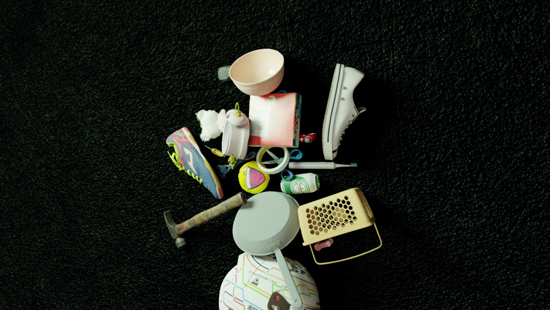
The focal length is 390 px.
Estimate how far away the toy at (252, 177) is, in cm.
113.8
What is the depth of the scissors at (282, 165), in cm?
109.9
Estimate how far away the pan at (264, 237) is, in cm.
102.0
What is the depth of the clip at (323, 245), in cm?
110.6
